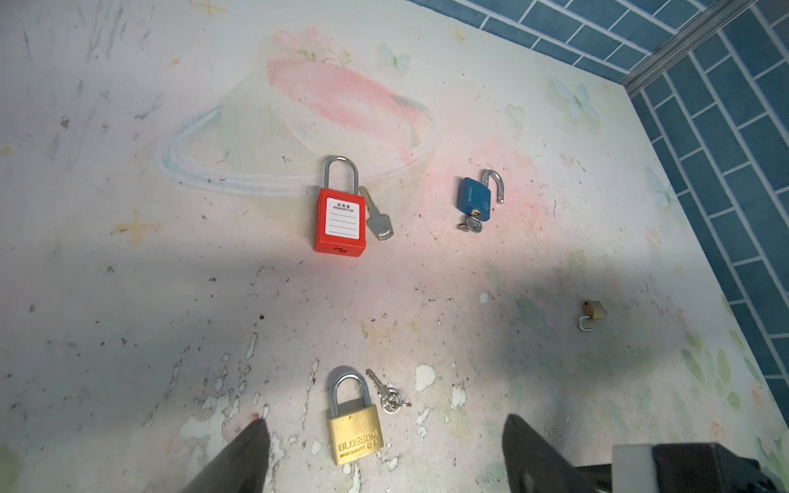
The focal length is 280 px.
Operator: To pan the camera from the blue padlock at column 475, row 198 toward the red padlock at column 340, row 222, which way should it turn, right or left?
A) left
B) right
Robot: A)
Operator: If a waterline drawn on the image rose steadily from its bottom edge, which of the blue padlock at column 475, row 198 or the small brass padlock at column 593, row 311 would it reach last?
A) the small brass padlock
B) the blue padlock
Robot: B)
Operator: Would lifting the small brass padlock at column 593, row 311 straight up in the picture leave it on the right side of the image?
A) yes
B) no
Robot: A)
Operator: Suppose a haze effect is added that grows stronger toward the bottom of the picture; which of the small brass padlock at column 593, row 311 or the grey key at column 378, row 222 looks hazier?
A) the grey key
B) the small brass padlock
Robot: B)
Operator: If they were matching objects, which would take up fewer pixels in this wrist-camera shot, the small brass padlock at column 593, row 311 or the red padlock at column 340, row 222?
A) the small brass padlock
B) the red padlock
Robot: A)
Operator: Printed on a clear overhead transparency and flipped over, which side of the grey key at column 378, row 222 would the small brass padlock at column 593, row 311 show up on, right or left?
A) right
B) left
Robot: B)
